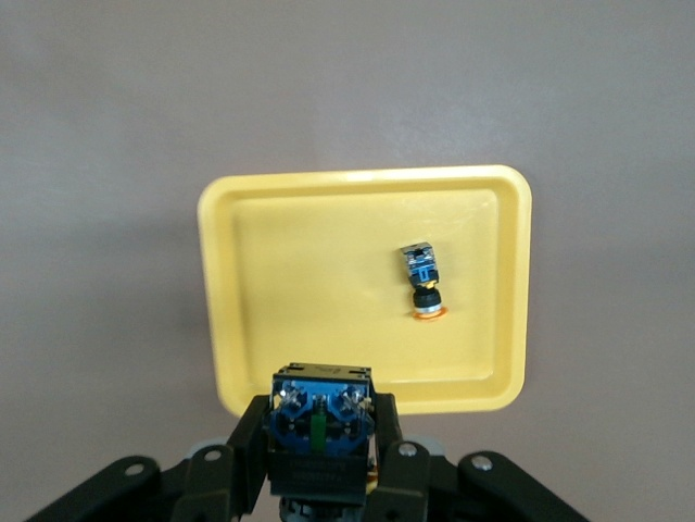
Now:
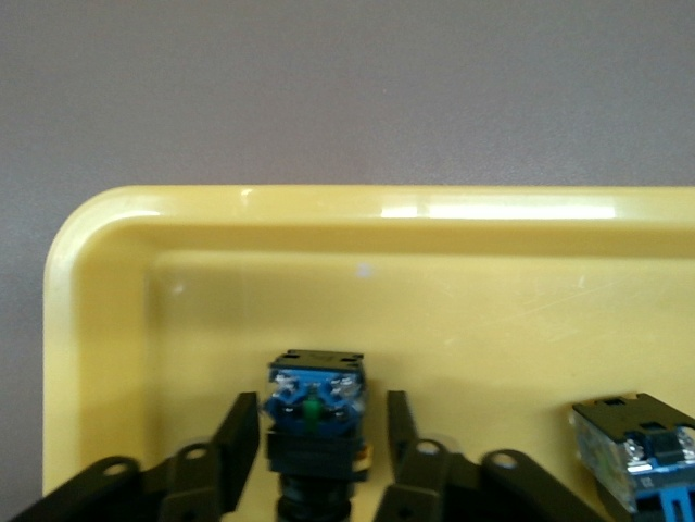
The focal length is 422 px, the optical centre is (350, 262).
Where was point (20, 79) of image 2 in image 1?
[167, 129]
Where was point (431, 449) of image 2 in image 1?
on the gripper
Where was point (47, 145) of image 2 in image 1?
[183, 157]
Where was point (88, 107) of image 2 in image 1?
[199, 139]
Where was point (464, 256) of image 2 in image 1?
[360, 194]
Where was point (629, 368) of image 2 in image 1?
[425, 234]
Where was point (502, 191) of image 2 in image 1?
[368, 172]
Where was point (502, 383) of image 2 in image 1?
[378, 243]
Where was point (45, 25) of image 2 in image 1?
[176, 104]
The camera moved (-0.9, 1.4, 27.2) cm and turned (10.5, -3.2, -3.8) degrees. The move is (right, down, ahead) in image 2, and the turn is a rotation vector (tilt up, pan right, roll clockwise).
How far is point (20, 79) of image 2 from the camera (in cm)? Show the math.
Match in image 1: (167, 129)
Lens distortion: small
Without the rotation = (167, 129) rotated by (-10.5, 3.2, 3.8) degrees = (207, 202)
Disparity in x = 207 - 20 = 187 px
Pixels from centre = 207 - 350 = -143 px
Depth = (focal length * move right - pixels from centre * move ahead) / disparity = (422 * (-0.9) - (-143) * 27.2) / 187 = (-379.8 - (-3889.6)) / 187 = 3509.8 / 187 = 18.8 cm
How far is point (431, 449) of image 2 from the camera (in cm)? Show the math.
Match in image 1: it moves with the camera, so can't triangulate
Depth by eye: about 11.5 cm
